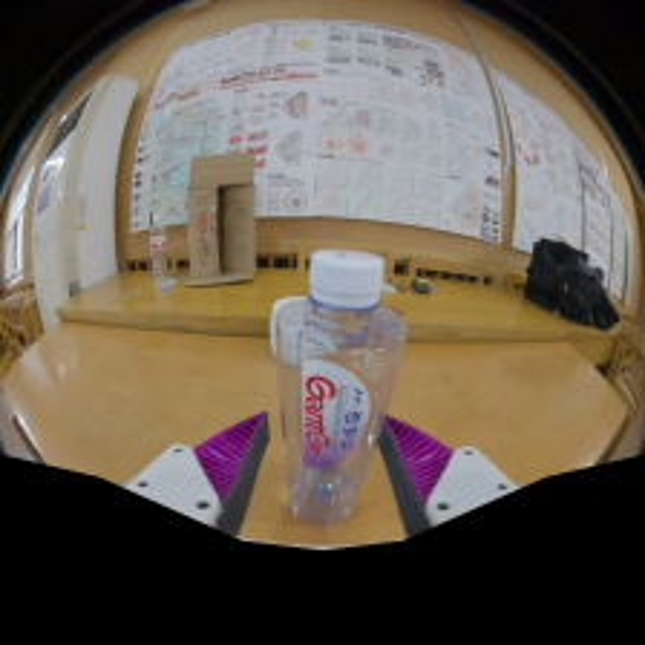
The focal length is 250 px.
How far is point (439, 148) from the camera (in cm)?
73.5
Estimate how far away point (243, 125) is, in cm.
70.6
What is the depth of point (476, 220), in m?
0.85
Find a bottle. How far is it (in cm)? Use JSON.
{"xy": [338, 349], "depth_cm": 9.9}
